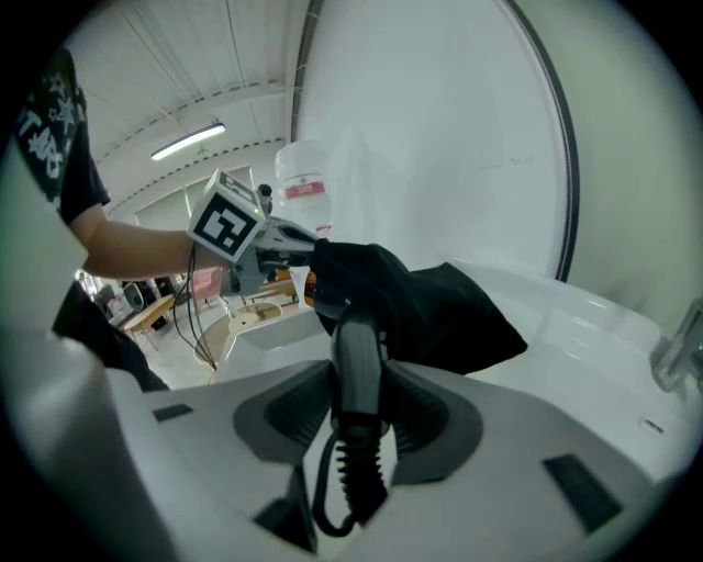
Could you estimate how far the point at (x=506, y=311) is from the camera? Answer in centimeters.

Roughly 22.6 centimeters.

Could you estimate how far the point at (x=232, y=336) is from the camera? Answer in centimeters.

Roughly 23.3 centimeters.

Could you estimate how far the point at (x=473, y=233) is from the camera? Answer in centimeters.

Roughly 31.3 centimeters.

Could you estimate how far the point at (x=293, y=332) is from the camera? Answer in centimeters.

Roughly 25.6 centimeters.

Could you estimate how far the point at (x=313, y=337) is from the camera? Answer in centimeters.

Roughly 25.6 centimeters.

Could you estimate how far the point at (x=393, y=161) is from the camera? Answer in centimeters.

Roughly 49.5 centimeters.

